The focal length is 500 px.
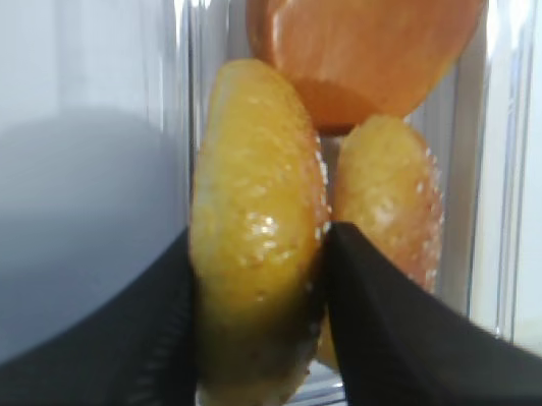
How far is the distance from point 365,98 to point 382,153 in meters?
0.035

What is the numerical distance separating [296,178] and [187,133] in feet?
0.320

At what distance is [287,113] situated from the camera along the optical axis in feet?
0.371

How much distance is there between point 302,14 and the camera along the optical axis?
0.564 feet

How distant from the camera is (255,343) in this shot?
10.4cm

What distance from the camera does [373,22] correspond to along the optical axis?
0.182m

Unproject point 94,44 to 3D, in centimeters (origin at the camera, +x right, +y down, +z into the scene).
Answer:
(-6.3, -5.7, 17.5)

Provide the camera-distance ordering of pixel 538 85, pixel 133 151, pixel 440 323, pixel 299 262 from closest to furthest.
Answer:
pixel 440 323, pixel 299 262, pixel 133 151, pixel 538 85

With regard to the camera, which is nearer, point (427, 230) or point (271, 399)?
point (271, 399)

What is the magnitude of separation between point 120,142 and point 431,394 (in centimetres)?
15.5

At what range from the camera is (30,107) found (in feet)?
0.565

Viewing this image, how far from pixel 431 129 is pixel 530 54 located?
0.227 feet

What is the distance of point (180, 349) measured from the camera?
88mm

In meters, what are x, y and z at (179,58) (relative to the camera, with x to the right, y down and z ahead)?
(-0.035, -0.055, 0.186)

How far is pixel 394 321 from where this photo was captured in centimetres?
7.7

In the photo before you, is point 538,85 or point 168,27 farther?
point 538,85

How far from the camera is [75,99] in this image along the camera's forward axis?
0.177 m

